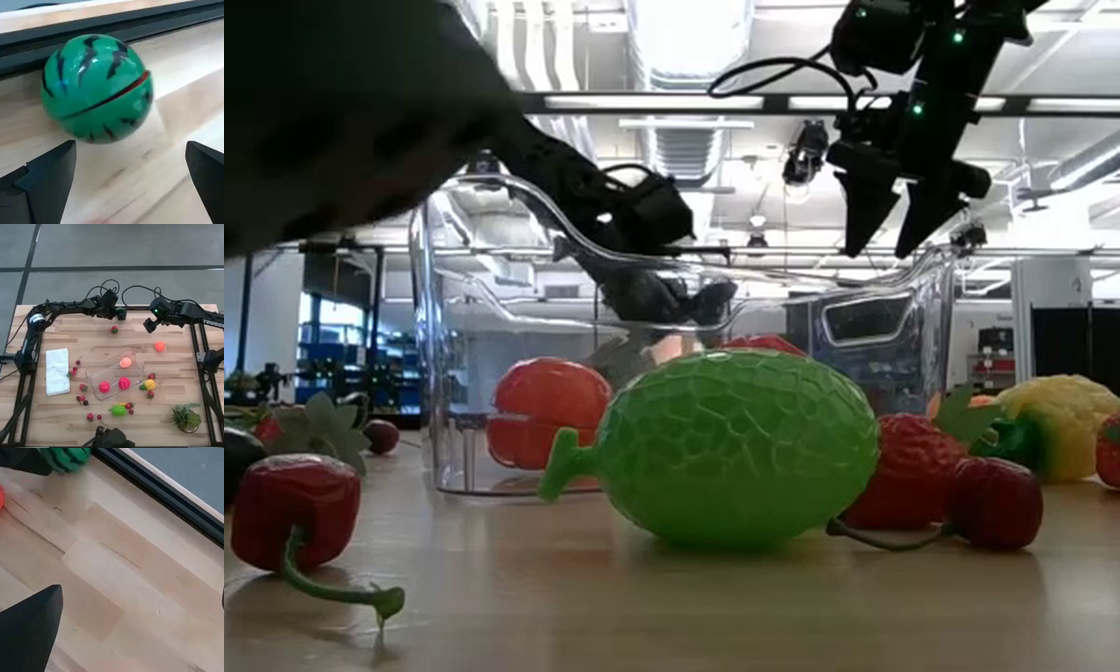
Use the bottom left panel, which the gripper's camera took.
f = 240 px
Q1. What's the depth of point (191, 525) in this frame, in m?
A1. 0.310 m

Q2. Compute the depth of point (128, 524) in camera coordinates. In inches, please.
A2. 12.0 in

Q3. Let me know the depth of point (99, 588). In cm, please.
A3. 28.3 cm

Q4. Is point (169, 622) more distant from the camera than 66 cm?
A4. no

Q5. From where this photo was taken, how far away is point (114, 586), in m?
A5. 0.285 m

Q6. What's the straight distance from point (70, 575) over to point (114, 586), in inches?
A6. 2.1 in

